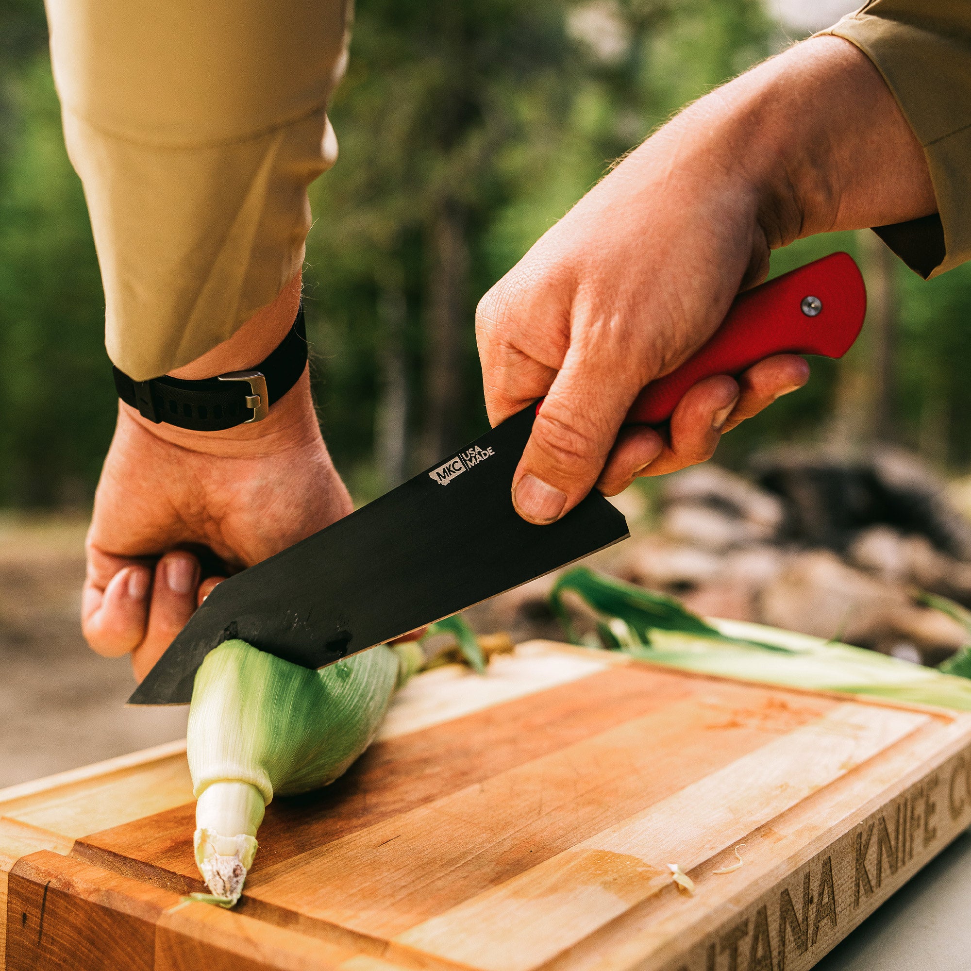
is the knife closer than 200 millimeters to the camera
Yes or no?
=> no
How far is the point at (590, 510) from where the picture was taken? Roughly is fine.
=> The depth of the point at (590, 510) is 464 millimeters.
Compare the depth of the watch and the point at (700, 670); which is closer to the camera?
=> Weighing the watch against the point at (700, 670) for camera distance, the nearer is the watch.
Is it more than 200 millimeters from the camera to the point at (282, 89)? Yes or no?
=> yes
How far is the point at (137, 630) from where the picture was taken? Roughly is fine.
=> In camera coordinates, the point at (137, 630) has a depth of 553 millimeters.
